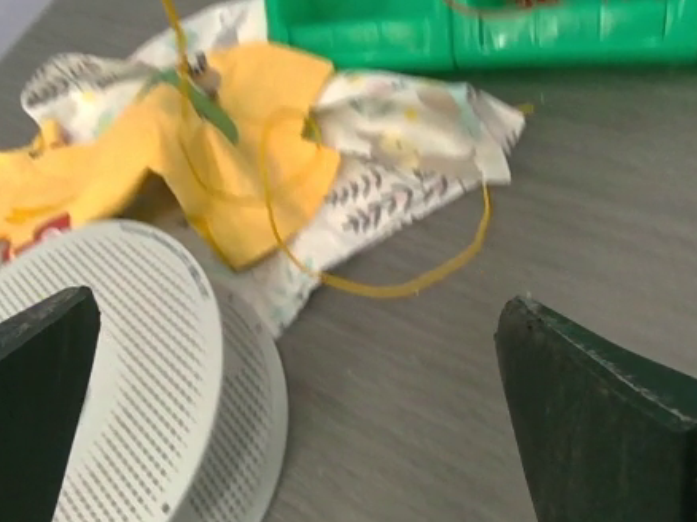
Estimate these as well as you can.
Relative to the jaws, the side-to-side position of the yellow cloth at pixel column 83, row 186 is five inches to the left.
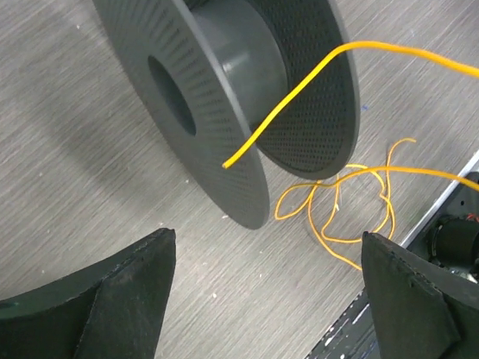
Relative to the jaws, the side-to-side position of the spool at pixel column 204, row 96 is one inch to the left.
